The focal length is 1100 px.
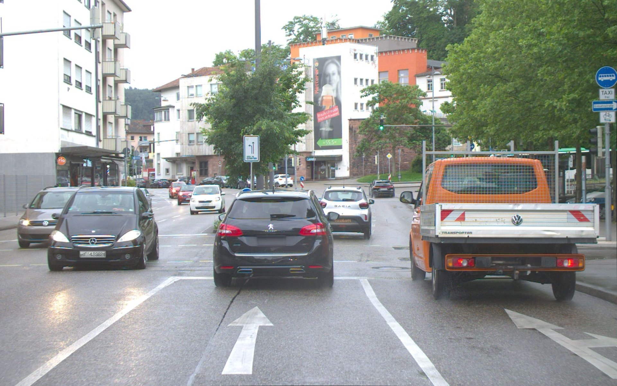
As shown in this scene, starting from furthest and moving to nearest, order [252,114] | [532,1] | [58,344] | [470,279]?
1. [532,1]
2. [252,114]
3. [470,279]
4. [58,344]

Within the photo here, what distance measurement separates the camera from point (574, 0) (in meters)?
36.5

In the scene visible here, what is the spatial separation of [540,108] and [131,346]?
149 ft

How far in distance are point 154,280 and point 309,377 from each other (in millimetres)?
9618

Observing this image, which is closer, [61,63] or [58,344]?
[58,344]

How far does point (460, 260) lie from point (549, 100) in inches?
1323

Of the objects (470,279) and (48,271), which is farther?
(48,271)

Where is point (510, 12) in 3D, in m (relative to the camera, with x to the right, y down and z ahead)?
(9.63, -8.26, 52.02)

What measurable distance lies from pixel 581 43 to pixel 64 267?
2202 cm

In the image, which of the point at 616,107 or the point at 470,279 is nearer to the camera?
the point at 470,279

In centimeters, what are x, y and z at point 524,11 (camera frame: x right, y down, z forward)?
(935, -756, 4727)

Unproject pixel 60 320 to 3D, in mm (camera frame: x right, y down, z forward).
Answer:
(-2746, 1457, 12288)

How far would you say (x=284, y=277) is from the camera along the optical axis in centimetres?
1522

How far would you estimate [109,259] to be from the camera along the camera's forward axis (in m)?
21.1

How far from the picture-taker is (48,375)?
8.54 meters

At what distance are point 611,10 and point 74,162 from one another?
38.4m

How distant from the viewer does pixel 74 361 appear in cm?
929

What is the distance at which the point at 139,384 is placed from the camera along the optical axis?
827 centimetres

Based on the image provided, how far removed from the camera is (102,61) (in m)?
78.0

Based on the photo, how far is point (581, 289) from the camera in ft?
44.8

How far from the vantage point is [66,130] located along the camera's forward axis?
218 feet

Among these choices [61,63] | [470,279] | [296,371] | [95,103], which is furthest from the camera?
[95,103]

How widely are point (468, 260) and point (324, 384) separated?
5.27m
